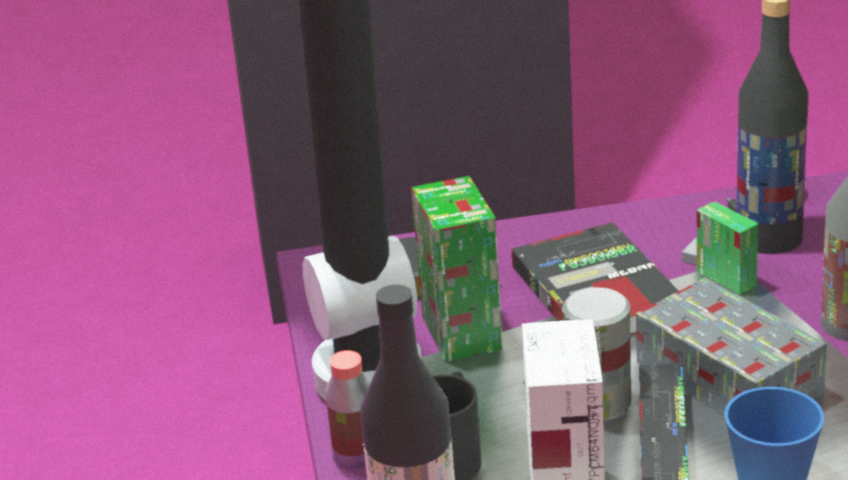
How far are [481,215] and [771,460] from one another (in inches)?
15.70

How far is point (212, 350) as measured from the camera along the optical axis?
3.449 metres

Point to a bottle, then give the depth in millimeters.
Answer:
[773, 137], 2040 millimeters

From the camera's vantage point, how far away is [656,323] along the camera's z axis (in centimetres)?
189.9

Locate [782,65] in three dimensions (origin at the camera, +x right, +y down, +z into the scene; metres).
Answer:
(0.388, -0.189, 2.015)

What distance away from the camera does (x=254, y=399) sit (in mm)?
3306

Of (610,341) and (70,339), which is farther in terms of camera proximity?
(70,339)

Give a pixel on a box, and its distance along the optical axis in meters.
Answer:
(563, 401), 1.645 meters

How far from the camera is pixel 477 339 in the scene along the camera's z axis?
1971mm

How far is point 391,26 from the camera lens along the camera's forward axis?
3.236 m

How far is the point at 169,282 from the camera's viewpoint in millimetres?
3664

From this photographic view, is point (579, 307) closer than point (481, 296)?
Yes

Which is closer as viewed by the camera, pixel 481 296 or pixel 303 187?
pixel 481 296

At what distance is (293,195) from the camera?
337.4 cm

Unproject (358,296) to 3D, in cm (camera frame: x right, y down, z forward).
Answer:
(-6.5, 5.6, 185.1)

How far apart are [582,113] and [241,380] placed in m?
1.179

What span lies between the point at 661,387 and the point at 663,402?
25mm

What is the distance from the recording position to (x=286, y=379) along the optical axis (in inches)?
131.97

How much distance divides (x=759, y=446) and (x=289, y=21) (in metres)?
1.691
